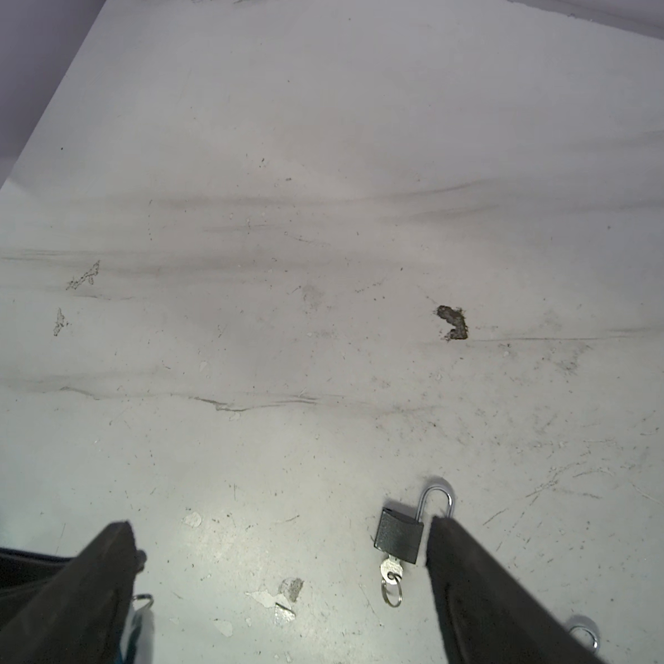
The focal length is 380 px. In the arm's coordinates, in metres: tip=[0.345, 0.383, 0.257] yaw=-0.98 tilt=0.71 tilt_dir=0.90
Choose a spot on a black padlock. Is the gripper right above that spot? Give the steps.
Black padlock: at (397, 537)
Going straight down, the gripper lands at: (344, 447)
Error right in the picture ~ 0.038 m
Error up in the picture ~ -0.062 m
Picture right, in the arm's axes = (cos(yaw), sin(yaw)) = (cos(-0.98), sin(-0.98)) = (0.557, -0.830)
Picture up, in the arm's axes = (-sin(yaw), cos(yaw)) = (0.830, 0.557)
Move = error right * picture right + error up * picture up = 0.038 * (0.557, -0.830) + (-0.062) * (0.830, 0.557) = (-0.030, -0.066) m
Target = tip + move = (0.345, 0.383) + (-0.030, -0.066) = (0.315, 0.317) m
Length of the move = sqrt((-0.030)**2 + (-0.066)**2) = 0.072 m
Lined up (within 0.02 m)? 0.072 >= 0.02, so no
